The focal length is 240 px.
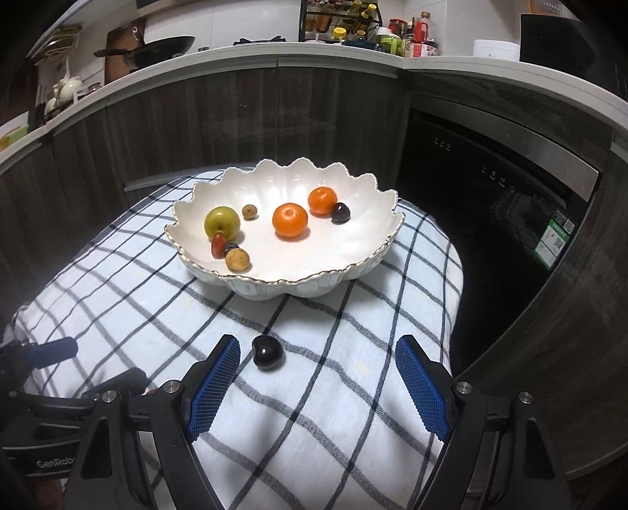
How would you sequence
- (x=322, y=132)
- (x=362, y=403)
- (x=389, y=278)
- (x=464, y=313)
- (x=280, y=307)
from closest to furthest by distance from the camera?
(x=362, y=403) → (x=280, y=307) → (x=389, y=278) → (x=464, y=313) → (x=322, y=132)

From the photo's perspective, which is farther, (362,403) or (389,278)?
(389,278)

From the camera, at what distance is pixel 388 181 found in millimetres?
790

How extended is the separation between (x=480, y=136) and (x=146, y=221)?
0.65 metres

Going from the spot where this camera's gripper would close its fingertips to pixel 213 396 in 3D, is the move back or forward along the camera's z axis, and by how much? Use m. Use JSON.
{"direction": "back", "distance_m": 0.053}

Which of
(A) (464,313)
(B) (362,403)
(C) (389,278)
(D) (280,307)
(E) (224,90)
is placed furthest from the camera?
(E) (224,90)

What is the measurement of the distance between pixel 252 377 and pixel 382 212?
0.787 feet

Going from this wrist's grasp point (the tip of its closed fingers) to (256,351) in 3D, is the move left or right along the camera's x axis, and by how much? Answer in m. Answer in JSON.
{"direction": "left", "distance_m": 0.049}

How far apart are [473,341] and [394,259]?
32.1 cm

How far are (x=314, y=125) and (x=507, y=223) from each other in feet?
1.91

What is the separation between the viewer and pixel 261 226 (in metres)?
0.34

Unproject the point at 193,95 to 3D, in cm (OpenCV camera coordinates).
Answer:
(-36.1, -51.1, 49.9)

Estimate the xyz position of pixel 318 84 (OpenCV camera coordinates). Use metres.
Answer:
(0.003, -0.532, 0.541)

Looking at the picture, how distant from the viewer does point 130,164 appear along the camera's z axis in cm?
58.8

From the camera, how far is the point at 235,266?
254mm

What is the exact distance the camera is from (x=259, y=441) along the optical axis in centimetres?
14.0

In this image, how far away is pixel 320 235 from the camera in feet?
1.06

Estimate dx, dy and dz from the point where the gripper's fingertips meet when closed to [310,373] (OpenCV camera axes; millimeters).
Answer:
(-7, 48, 56)

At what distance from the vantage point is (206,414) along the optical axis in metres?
0.07

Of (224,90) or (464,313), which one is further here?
(224,90)

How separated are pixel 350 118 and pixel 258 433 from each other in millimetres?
769

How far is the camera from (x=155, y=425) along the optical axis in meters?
0.05

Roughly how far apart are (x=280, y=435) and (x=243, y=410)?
0.04 meters

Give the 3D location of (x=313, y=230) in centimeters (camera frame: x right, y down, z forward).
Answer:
(-0.6, -5.6, 33.2)

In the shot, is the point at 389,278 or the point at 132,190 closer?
the point at 389,278

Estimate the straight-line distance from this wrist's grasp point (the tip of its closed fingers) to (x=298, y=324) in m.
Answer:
0.10

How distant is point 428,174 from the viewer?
1.850ft
